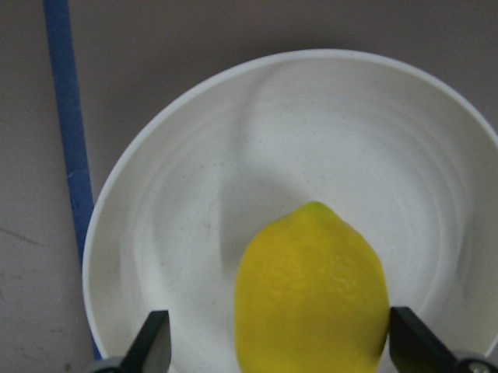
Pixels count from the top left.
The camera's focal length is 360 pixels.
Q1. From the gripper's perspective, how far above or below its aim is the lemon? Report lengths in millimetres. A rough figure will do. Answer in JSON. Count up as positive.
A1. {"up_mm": 27}

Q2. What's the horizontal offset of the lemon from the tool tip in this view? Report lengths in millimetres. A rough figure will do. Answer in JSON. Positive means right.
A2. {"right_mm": 9}

